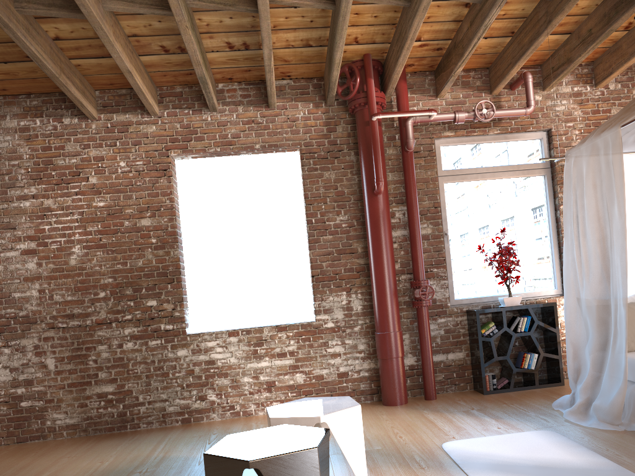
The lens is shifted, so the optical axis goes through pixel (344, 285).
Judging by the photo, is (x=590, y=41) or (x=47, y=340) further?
(x=47, y=340)

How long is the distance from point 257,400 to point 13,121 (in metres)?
3.62

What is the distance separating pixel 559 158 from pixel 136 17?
355 centimetres

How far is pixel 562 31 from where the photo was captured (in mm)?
5164

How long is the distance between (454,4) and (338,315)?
3004mm

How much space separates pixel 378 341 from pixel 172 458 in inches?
85.2

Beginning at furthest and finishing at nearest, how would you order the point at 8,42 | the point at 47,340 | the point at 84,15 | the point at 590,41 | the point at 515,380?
the point at 515,380 → the point at 47,340 → the point at 590,41 → the point at 8,42 → the point at 84,15

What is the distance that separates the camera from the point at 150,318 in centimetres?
542

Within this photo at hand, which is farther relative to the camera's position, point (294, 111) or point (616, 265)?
point (294, 111)

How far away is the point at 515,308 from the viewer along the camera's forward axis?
18.0 feet

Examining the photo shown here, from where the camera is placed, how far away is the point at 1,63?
4719 mm

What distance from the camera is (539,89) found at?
5866 millimetres

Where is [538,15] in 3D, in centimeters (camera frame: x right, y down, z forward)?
(164, -229, 464)

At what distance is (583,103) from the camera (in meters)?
5.91

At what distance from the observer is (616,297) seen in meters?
3.94

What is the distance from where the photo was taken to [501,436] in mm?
3948

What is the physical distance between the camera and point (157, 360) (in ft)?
17.8

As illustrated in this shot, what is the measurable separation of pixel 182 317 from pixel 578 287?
366 centimetres

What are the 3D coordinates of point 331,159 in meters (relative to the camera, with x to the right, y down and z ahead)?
(-0.14, -1.29, 5.63)

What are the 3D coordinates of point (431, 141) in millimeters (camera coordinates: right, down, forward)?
(907, -1514, 5735)

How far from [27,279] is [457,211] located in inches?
172

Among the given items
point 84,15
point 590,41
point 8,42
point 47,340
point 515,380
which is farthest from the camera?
point 515,380

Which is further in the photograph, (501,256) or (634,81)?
(634,81)
